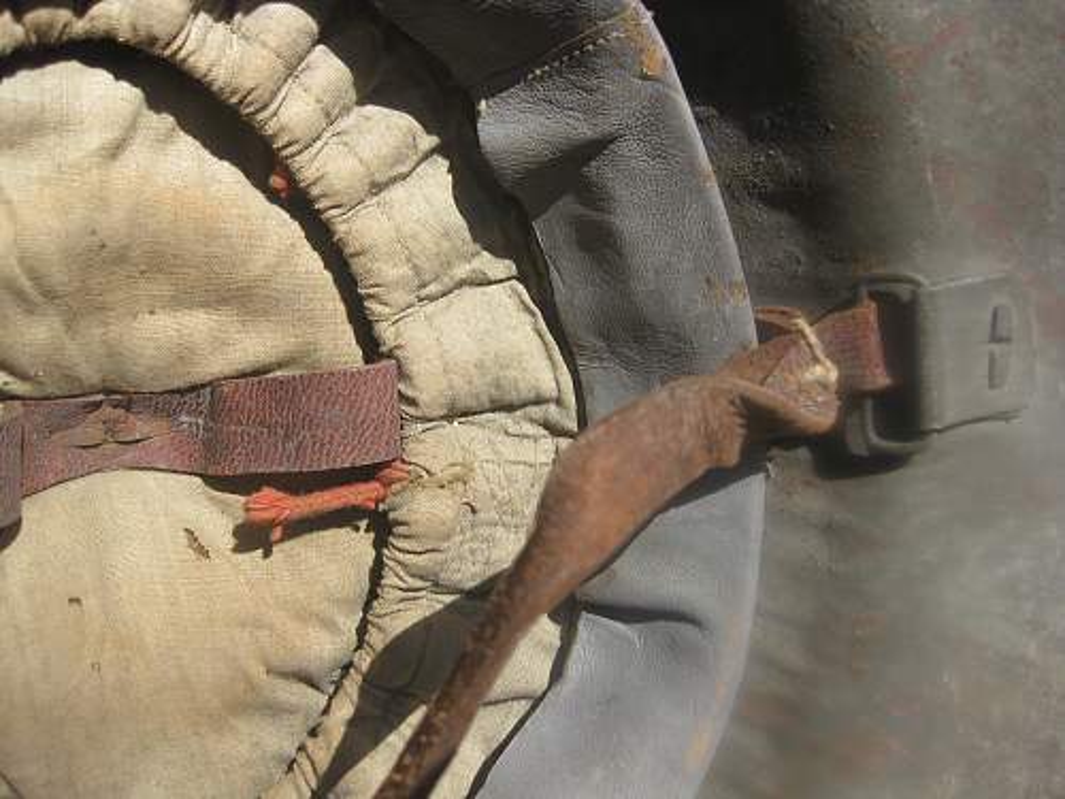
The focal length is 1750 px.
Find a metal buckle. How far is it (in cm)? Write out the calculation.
Pixel: (944, 361)
Edges: (861, 454), (1014, 278)
Apparent size = sqrt((1014 - 861)**2 + (454 - 278)**2) = 233 px
Actual size ~ 4.0 cm
Depth = focal length * actual size / apparent size = 1750 * 4.0 / 233 = 30.0 cm
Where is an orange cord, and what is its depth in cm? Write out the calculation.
Pixel: (320, 499)
Edges: (246, 518), (410, 476)
Apparent size = sqrt((410 - 246)**2 + (518 - 476)**2) = 169 px
Actual size ~ 3.0 cm
Depth = focal length * actual size / apparent size = 1750 * 3.0 / 169 = 31.1 cm
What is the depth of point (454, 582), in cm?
31.7
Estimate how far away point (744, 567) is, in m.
0.311
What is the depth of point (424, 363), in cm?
30.7
